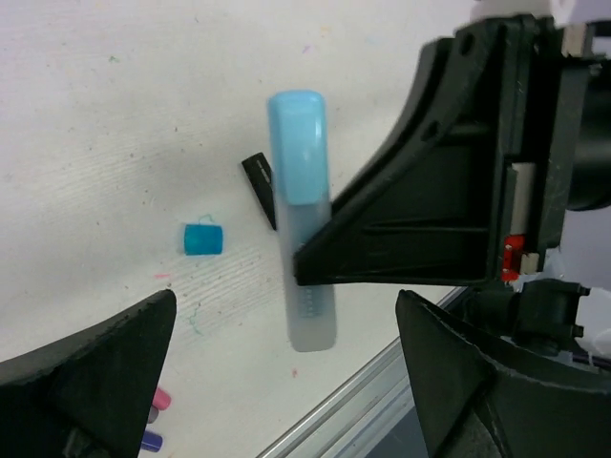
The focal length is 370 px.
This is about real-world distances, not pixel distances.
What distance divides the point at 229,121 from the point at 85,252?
0.17m

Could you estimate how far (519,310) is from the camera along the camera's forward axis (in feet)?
1.50

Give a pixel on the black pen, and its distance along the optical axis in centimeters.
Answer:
(256, 174), 35.2 centimeters

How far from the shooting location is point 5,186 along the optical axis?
0.26 metres

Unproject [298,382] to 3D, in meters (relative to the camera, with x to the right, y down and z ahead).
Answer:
(-0.014, 0.155, 0.384)

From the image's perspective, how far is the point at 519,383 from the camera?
6.5cm

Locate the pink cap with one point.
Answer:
[159,397]

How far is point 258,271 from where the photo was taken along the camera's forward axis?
36.2 centimetres

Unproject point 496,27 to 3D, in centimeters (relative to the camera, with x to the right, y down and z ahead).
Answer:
(6.2, -6.9, 12.4)

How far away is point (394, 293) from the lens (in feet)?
1.53

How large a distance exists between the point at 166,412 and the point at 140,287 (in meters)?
0.11

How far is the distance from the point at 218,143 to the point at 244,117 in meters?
0.04

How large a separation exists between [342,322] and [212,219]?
18.6cm

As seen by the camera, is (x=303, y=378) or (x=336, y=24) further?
(x=336, y=24)

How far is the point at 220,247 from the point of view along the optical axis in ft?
1.07

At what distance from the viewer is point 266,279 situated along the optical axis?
36.7 cm

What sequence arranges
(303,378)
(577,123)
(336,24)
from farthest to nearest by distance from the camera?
(336,24)
(303,378)
(577,123)

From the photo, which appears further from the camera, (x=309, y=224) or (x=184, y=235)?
(x=184, y=235)

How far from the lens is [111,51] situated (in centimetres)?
29.4
